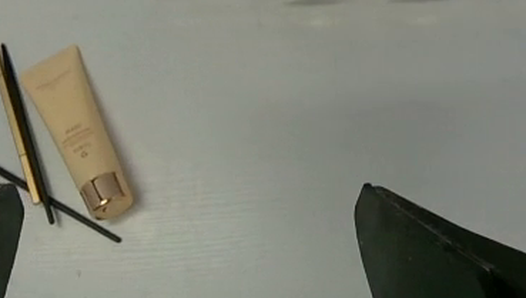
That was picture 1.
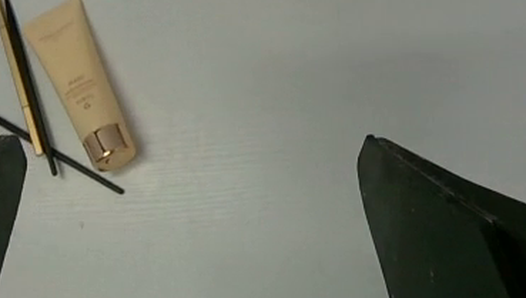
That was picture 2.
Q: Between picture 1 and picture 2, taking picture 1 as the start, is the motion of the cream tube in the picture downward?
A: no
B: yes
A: A
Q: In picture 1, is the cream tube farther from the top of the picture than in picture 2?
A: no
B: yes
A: B
